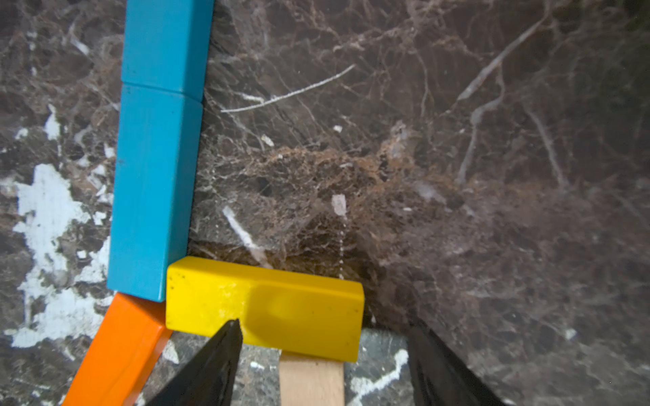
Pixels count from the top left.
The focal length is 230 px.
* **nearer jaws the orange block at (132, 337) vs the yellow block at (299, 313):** The yellow block.
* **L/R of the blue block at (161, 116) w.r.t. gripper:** Left.
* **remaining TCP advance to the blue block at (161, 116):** 40 millimetres.
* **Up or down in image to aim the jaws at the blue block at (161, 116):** Up.
